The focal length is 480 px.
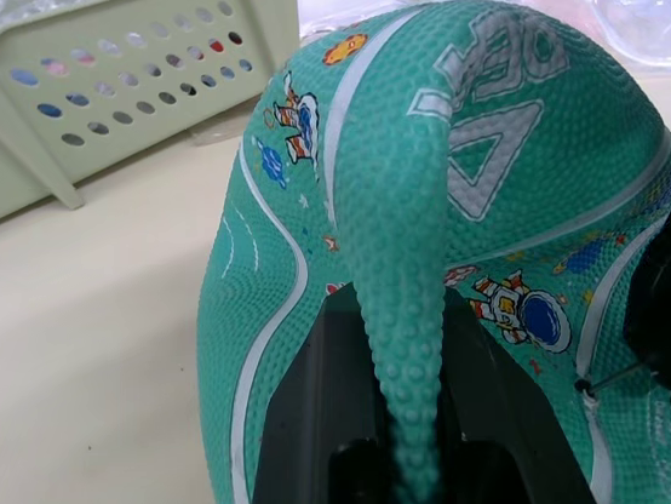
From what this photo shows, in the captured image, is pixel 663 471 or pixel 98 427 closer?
pixel 663 471

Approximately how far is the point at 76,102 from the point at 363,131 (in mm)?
288

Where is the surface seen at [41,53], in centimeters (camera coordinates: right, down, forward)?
(-16.6, -11.2, 26.8)

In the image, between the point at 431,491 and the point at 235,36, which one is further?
the point at 235,36

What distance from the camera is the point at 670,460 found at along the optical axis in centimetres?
10.7

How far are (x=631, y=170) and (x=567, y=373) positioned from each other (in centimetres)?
5.2

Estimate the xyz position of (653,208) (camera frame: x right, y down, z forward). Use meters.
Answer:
(0.082, -0.011, 0.121)

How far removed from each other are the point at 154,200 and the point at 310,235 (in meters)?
0.231

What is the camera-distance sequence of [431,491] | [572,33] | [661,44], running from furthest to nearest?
1. [661,44]
2. [572,33]
3. [431,491]

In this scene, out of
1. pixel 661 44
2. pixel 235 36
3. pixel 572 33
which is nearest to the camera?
pixel 572 33

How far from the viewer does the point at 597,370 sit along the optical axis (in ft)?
0.384

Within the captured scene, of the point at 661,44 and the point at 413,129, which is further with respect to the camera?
the point at 661,44

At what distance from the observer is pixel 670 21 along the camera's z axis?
48.8cm

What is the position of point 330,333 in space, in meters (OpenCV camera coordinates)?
(-0.001, 0.012, 0.068)

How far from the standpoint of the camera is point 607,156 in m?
0.110

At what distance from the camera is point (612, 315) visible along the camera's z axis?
0.393ft

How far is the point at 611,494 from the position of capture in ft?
0.328

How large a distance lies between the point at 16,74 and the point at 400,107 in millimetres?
282

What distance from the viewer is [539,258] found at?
0.121 meters

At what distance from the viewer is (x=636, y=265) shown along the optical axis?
12.0 centimetres

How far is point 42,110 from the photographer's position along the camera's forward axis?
0.919ft

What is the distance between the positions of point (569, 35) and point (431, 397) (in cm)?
8.2
